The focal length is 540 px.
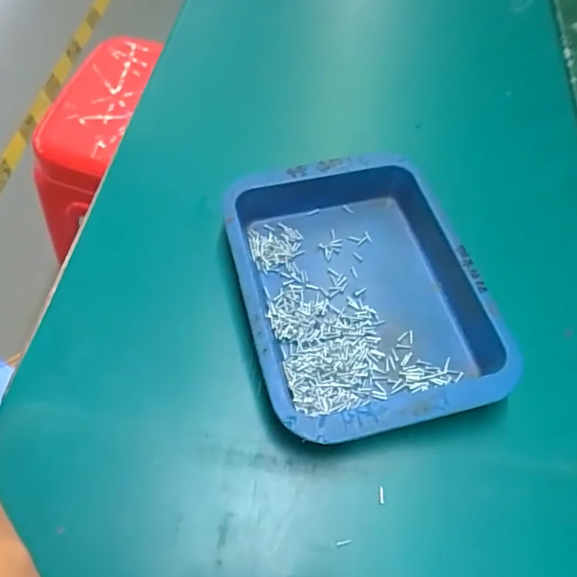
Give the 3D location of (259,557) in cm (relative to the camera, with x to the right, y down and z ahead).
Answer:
(-1.2, 11.3, 22.5)

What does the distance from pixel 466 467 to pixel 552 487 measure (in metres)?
0.04

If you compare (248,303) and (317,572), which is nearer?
(317,572)

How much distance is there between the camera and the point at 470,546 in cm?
23.0

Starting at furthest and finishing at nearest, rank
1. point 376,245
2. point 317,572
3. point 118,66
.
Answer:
point 118,66
point 376,245
point 317,572

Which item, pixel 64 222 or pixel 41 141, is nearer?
pixel 41 141

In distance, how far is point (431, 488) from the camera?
0.793ft

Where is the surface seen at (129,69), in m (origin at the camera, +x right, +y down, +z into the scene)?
(-0.233, -0.321, 0.784)

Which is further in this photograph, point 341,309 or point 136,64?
point 136,64

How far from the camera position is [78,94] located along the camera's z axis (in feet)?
2.39

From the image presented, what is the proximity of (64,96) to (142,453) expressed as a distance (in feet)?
2.06

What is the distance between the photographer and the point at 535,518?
0.23 meters

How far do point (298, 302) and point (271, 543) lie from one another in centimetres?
11.6

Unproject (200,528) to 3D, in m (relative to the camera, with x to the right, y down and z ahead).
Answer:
(-0.038, 0.103, 0.230)

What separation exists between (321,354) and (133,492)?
10.7 centimetres

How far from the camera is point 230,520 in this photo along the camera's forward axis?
23.2cm

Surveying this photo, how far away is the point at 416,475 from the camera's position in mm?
246

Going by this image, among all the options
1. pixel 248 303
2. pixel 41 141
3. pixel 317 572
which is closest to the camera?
pixel 317 572

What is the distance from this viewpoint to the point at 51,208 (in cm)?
77.6

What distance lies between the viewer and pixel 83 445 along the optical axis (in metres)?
0.24

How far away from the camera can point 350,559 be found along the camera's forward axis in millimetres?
226

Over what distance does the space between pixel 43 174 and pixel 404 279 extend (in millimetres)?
589

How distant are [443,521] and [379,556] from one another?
0.03 meters
